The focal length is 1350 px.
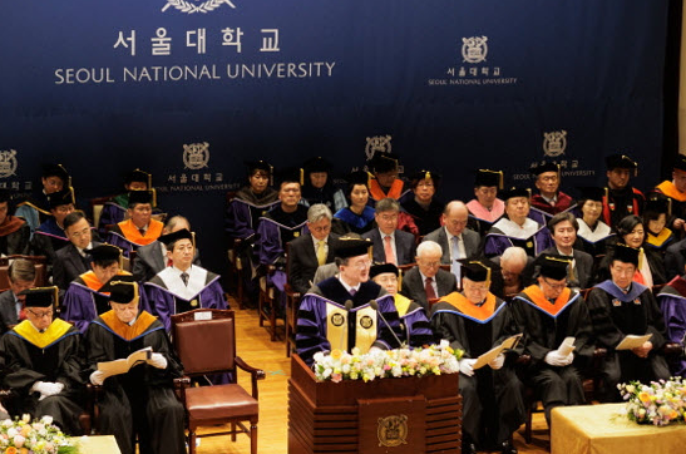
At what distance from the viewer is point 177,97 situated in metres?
12.5

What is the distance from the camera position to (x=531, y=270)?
10359 mm

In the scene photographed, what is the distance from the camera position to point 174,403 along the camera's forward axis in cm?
849

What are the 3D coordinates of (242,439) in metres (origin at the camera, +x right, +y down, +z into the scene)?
(-0.69, 1.45, 9.27)

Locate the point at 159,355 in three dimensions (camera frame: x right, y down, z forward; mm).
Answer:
(-1153, 809, 8514)

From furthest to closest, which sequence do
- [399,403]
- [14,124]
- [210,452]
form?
[14,124], [210,452], [399,403]

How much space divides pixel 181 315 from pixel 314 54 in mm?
4342

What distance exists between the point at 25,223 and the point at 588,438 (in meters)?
5.45

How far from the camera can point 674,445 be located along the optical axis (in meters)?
8.27

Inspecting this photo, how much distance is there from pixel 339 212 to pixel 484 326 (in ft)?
10.5

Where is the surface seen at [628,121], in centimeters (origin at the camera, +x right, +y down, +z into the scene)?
(284, -106, 1356)

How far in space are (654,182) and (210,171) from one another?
178 inches

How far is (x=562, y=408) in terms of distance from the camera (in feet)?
28.2

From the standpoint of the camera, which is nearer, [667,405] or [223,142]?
[667,405]

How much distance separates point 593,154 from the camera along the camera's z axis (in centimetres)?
1355

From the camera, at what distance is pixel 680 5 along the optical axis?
13.5 metres

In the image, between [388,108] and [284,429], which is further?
[388,108]

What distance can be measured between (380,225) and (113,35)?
3.15 m

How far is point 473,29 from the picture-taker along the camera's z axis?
13.0 metres

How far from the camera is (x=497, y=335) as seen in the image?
923 centimetres

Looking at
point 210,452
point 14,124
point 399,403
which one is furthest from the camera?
point 14,124

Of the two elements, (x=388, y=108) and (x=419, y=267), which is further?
(x=388, y=108)

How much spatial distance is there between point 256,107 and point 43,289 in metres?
4.65
